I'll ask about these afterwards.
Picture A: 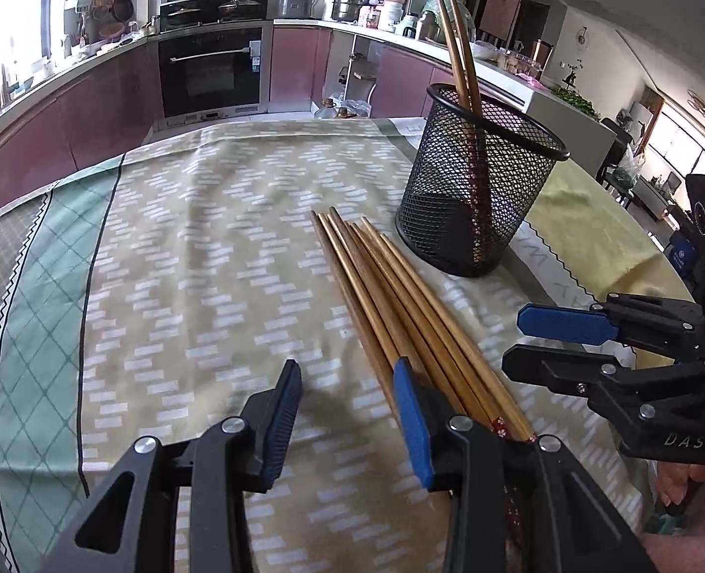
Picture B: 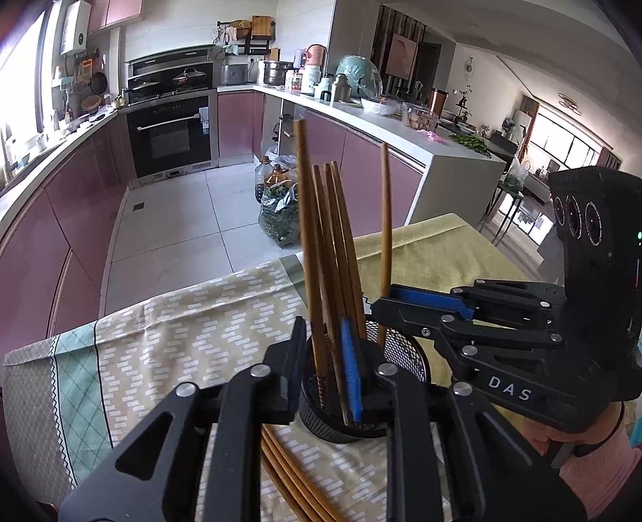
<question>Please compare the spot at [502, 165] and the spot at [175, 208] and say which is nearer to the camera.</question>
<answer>The spot at [502, 165].</answer>
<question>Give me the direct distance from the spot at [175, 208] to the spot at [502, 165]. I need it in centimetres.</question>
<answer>Approx. 204.4 cm.</answer>
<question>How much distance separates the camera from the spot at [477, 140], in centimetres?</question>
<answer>Approx. 81.2 cm.</answer>
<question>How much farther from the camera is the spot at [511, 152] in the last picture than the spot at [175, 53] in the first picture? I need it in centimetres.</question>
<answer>41.9 cm.</answer>
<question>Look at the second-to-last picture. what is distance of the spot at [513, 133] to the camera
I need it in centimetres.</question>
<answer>Approx. 11.1 cm.</answer>
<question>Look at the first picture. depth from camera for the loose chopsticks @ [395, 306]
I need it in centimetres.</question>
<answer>Approx. 15.7 cm.</answer>
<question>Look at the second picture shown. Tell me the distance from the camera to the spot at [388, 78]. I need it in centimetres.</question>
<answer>Approx. 269.2 cm.</answer>
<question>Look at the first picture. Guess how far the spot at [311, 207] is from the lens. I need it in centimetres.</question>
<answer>Approx. 20.4 cm.</answer>
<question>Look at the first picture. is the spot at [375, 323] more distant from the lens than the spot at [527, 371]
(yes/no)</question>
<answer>Yes.</answer>
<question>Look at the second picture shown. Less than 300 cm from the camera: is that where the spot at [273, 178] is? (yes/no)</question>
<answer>Yes.</answer>
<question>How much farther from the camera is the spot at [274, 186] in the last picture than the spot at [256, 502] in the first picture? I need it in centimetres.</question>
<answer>126.9 cm.</answer>
